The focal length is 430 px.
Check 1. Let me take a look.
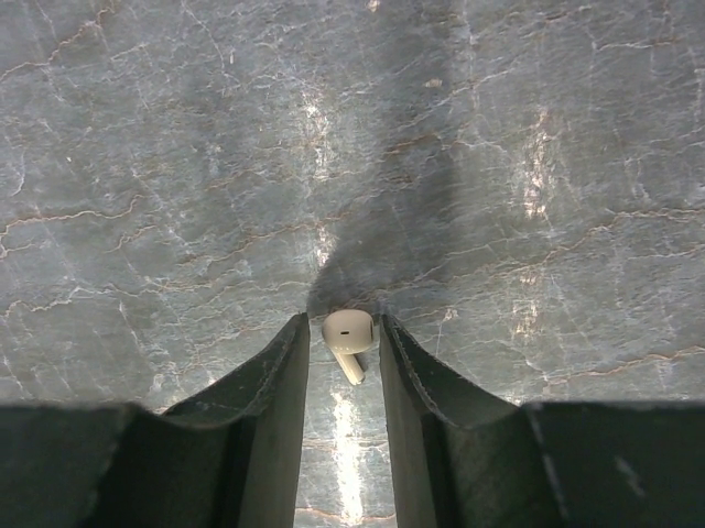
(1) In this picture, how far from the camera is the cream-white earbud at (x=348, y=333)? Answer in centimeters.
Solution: 14.3cm
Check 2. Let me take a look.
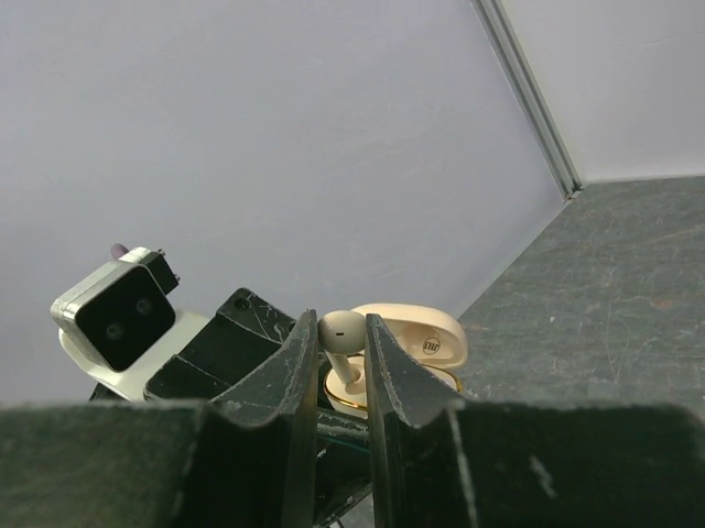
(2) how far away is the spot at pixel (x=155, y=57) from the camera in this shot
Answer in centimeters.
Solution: 55.0cm
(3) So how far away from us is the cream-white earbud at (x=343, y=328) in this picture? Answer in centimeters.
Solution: 14.4cm
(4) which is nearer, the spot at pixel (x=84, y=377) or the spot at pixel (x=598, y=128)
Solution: The spot at pixel (x=84, y=377)
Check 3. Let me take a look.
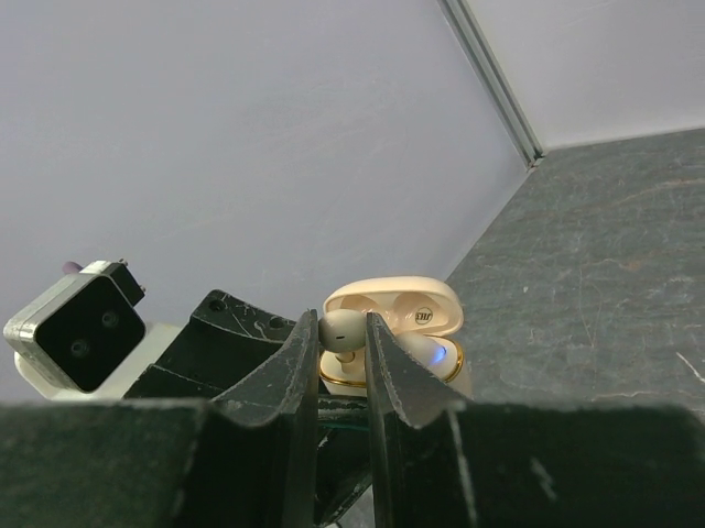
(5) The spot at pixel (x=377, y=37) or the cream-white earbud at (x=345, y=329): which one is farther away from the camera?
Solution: The spot at pixel (x=377, y=37)
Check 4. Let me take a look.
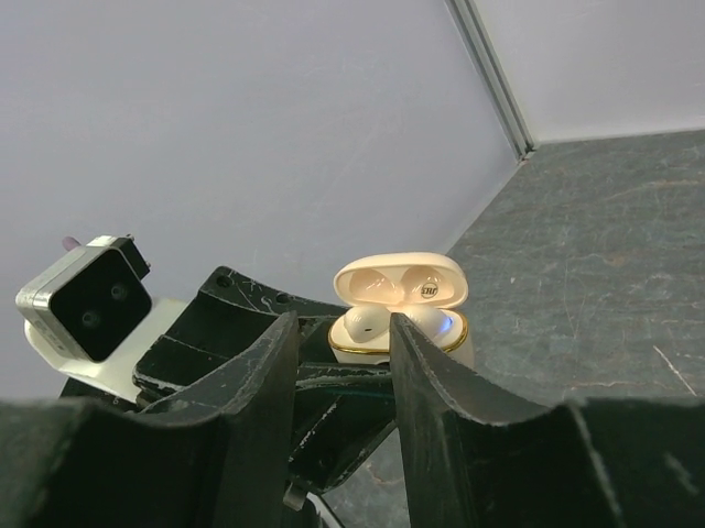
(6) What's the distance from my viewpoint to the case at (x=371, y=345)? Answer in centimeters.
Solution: 15.8cm
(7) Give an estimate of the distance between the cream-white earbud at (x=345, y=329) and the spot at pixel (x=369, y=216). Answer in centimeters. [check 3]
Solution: 57.9cm
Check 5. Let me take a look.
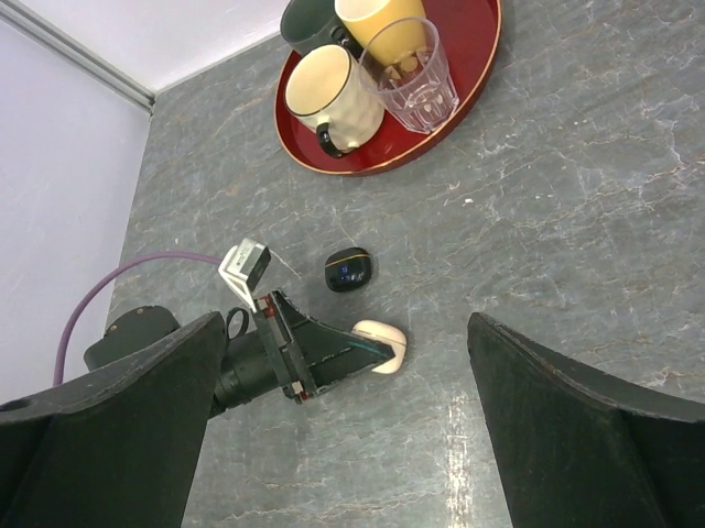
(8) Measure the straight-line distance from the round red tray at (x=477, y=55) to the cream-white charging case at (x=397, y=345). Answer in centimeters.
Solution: 32.1cm
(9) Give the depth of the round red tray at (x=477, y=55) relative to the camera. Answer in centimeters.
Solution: 46.0cm
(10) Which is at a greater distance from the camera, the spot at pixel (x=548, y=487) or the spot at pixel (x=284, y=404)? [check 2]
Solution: The spot at pixel (x=284, y=404)
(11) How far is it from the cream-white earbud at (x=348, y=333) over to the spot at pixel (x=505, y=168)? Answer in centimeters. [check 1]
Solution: 7.1cm
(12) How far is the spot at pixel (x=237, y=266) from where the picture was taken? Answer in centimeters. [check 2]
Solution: 62.3cm
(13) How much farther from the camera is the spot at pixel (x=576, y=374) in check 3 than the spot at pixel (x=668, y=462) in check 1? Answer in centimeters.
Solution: 41.2cm
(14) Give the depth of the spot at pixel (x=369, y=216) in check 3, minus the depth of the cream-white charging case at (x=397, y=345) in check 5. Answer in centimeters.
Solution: 31.1cm
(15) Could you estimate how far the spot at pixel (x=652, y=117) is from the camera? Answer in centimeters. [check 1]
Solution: 11.3cm
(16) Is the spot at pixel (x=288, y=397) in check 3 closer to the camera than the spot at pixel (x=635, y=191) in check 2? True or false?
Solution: True
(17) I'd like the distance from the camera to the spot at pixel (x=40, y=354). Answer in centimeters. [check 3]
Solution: 17.4cm
